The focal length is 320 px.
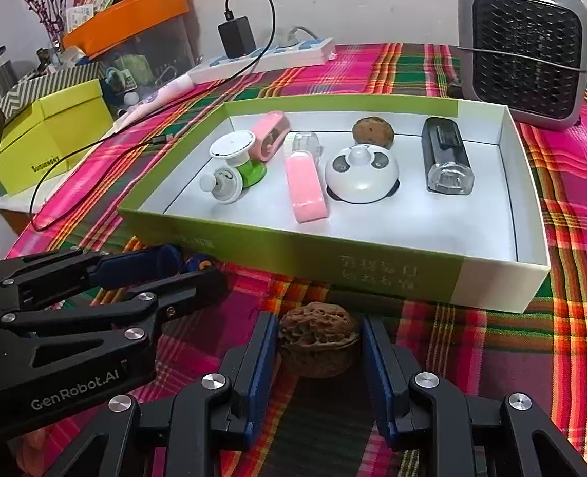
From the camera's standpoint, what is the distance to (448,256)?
10.7 cm

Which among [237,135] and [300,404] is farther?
[237,135]

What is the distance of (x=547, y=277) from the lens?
12.0 cm

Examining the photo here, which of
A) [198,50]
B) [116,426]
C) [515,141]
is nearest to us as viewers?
[116,426]

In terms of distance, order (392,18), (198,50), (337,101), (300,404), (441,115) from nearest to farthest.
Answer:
(300,404)
(441,115)
(337,101)
(392,18)
(198,50)

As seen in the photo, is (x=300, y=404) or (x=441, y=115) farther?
(x=441, y=115)

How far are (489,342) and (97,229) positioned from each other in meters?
0.302

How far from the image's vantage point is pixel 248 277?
0.552 feet

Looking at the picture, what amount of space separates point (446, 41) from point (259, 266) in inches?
21.57

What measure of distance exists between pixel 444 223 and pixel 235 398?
0.460ft

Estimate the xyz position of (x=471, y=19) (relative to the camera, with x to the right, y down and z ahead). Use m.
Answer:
(0.136, -0.174, 0.174)

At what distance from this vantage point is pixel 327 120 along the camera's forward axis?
241mm

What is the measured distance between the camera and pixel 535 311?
112mm

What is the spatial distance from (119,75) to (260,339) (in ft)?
2.147

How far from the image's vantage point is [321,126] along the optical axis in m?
0.248

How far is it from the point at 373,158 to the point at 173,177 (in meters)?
0.149

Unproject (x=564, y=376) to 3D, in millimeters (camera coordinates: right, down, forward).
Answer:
(115, 60, 88)

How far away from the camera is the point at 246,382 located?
0.258 feet

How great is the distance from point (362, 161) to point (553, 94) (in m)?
0.179

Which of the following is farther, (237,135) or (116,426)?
(237,135)

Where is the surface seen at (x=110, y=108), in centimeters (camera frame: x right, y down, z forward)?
(-38.3, -26.6, 53.3)

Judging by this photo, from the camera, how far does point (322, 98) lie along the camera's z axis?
0.230 m

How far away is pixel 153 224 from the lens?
173mm
